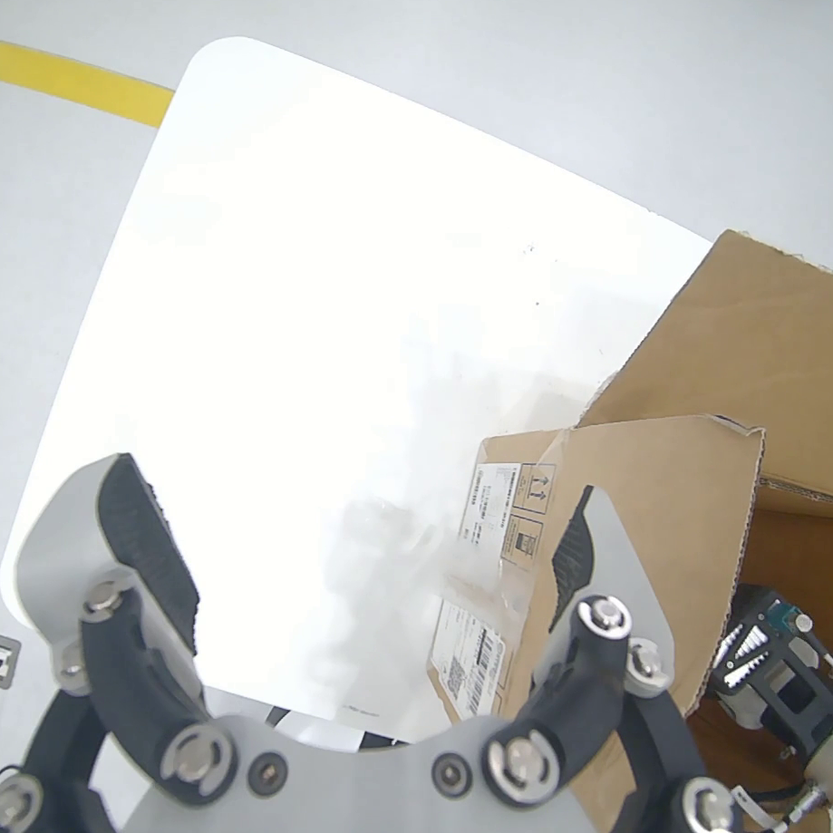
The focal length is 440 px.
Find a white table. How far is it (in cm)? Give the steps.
Position in the image: (271, 305)
Opposite edges: (218, 688), (461, 124)
Size in the image = √((461 − 218)² + (688 − 124)²) = 614 px
Real size ≈ 59.7 cm
Depth = focal length × real size ÷ size in the image = 440 × 59.7 ÷ 614 = 42.8 cm
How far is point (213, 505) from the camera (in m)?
0.40
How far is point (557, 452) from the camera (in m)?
0.27
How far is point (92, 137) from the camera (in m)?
0.98
